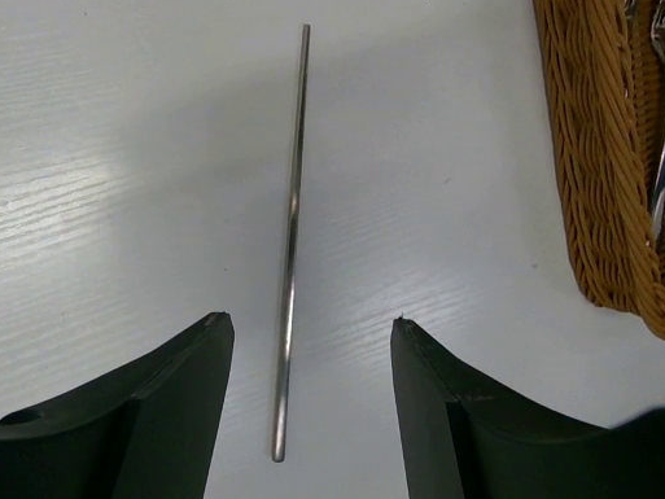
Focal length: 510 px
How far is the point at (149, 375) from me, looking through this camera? ~9.5 cm
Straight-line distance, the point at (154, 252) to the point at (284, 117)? ~9.3 cm
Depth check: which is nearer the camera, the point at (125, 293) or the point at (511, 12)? the point at (125, 293)
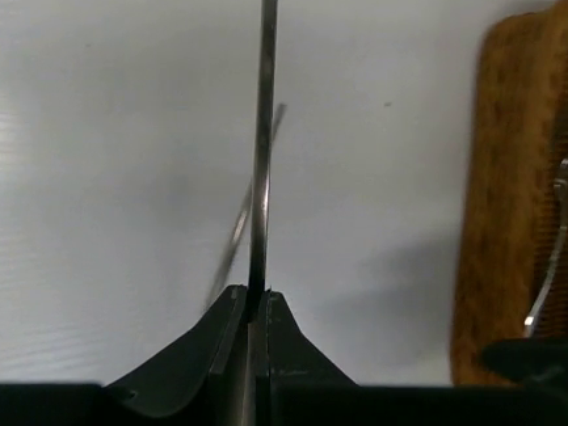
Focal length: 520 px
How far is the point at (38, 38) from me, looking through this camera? ~22.7 cm
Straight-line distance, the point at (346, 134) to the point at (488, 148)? ~9.7 cm
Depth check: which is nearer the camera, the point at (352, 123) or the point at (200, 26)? the point at (200, 26)
